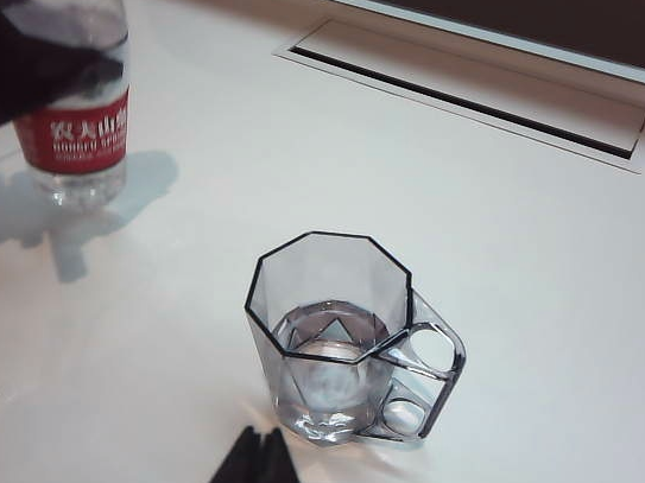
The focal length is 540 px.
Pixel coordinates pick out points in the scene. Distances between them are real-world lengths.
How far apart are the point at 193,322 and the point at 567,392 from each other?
0.241m

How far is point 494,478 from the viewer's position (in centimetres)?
29.5

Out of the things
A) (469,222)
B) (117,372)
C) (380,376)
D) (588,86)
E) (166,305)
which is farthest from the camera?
(588,86)

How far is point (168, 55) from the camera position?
618mm

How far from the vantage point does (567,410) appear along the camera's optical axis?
0.323 metres

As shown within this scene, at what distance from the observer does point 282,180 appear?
18.38 inches

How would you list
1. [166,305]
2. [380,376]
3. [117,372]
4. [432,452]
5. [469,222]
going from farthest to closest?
[469,222] → [166,305] → [117,372] → [432,452] → [380,376]

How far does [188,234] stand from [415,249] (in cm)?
17.6

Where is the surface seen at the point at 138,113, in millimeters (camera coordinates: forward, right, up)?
(538, -184, 128)

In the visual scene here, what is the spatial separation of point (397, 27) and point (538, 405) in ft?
1.613

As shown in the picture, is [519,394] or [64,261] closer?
[519,394]

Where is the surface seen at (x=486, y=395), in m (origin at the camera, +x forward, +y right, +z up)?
(0.329, 0.099, -0.093)

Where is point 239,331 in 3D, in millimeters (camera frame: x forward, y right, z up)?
(360, -56, -60)

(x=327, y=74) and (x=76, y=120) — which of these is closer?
(x=76, y=120)

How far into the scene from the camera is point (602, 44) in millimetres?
559

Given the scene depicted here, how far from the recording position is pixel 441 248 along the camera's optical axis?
16.21 inches

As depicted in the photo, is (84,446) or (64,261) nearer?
(84,446)

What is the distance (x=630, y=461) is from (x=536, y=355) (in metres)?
0.075

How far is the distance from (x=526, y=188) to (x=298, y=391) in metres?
0.293

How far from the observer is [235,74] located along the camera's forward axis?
589 millimetres

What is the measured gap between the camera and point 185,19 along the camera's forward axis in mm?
678

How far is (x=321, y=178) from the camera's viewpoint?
1.536 ft

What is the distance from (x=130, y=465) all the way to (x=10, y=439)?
0.074 m
